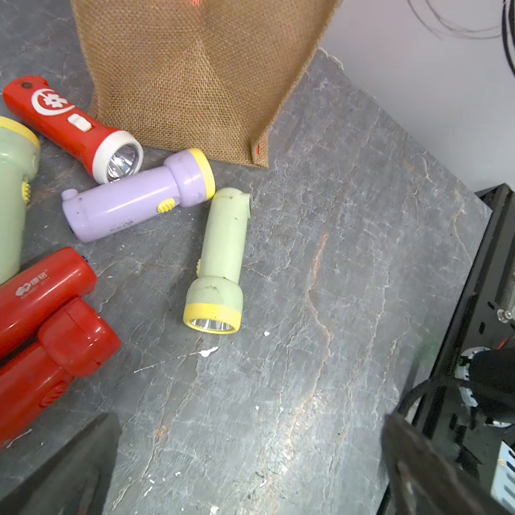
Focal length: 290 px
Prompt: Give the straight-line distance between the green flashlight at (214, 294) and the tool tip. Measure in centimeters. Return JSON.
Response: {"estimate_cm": 12.8}

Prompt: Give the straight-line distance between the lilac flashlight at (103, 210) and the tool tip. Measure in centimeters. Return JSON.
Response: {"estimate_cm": 19.5}

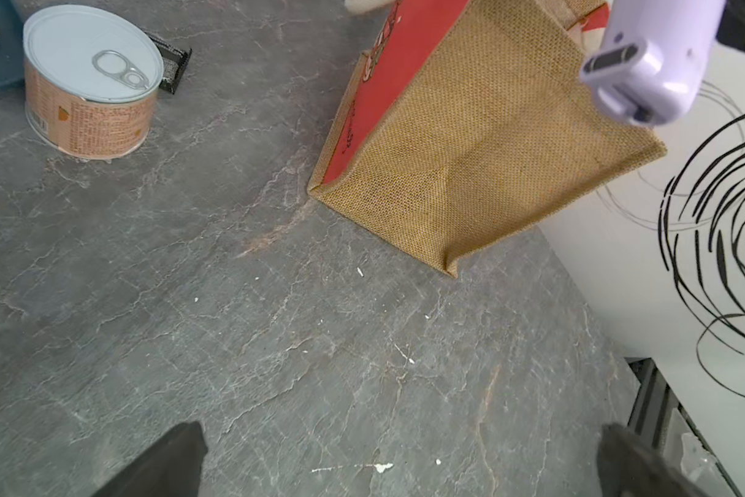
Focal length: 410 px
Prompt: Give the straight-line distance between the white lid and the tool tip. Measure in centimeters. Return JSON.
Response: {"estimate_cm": 31.1}

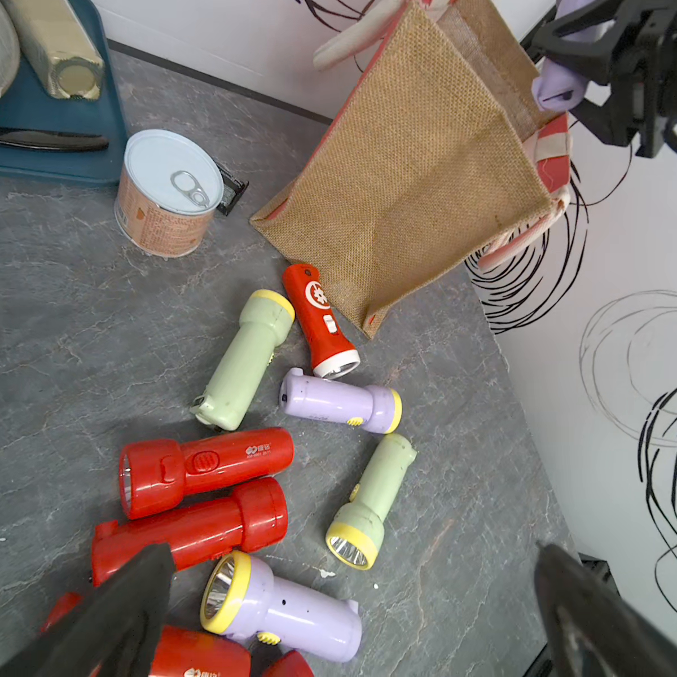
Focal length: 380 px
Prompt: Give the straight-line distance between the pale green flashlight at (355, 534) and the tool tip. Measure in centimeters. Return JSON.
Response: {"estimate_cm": 23.6}

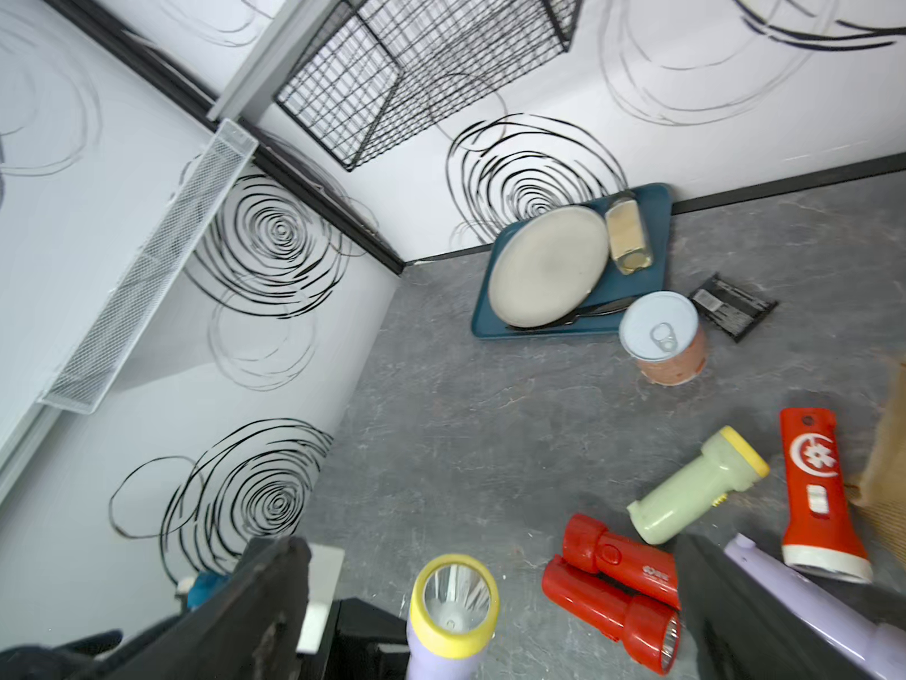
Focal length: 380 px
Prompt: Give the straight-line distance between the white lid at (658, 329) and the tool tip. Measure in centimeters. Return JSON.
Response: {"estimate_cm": 34.3}

